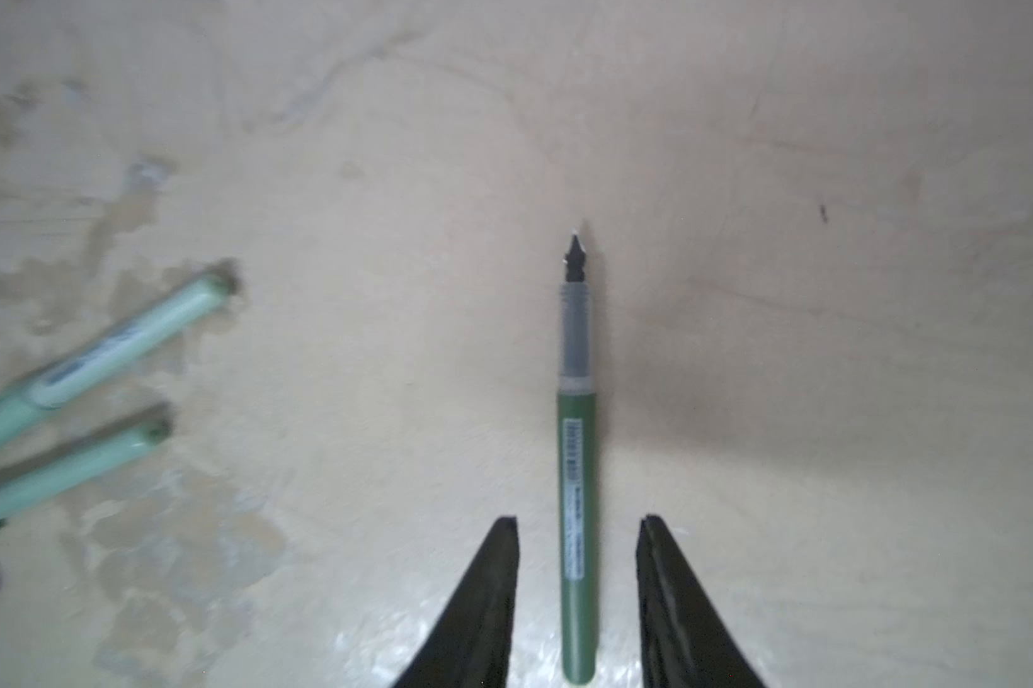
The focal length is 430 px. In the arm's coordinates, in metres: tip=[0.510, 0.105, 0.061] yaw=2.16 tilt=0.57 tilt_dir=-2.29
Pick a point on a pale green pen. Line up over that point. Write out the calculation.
Pale green pen: pixel (138, 440)
Spot straight below the gripper: (590, 501)
Error right in the image ≈ -0.160 m
Error up in the image ≈ 0.011 m
Image right, in the arm's axes = (cos(yaw), sin(yaw)) = (cos(2.16), sin(2.16)) = (-0.556, 0.831)
Image up, in the arm's axes = (-sin(yaw), cos(yaw)) = (-0.831, -0.556)
Move = error right * image right + error up * image up = -0.160 * (-0.556, 0.831) + 0.011 * (-0.831, -0.556) = (0.080, -0.139) m
New position = tip + move = (0.510, 0.105) + (0.080, -0.139) = (0.590, -0.034) m
Distance to move = sqrt(0.080^2 + (-0.139)^2) = 0.160 m
Already lined up (within 0.02 m)? 0.160 >= 0.02, so no
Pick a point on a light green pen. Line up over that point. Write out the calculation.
Light green pen: pixel (100, 359)
Spot straight below the gripper: (590, 501)
Error right in the image ≈ -0.176 m
Error up in the image ≈ 0.037 m
Image right, in the arm's axes = (cos(yaw), sin(yaw)) = (cos(2.16), sin(2.16)) = (-0.556, 0.831)
Image up, in the arm's axes = (-sin(yaw), cos(yaw)) = (-0.831, -0.556)
Move = error right * image right + error up * image up = -0.176 * (-0.556, 0.831) + 0.037 * (-0.831, -0.556) = (0.067, -0.167) m
New position = tip + move = (0.510, 0.105) + (0.067, -0.167) = (0.577, -0.062) m
Distance to move = sqrt(0.067^2 + (-0.167)^2) = 0.180 m
Already lined up (within 0.02 m)? 0.180 >= 0.02, so no
